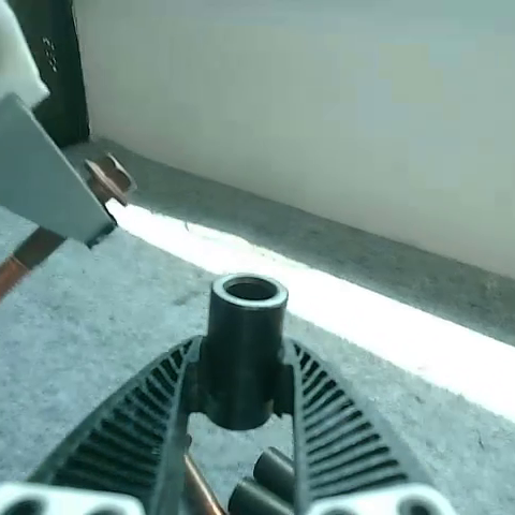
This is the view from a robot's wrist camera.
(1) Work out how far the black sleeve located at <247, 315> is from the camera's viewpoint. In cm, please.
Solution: 10.8 cm
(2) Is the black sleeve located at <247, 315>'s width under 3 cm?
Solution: yes
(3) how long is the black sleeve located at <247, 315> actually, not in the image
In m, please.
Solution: 0.038 m
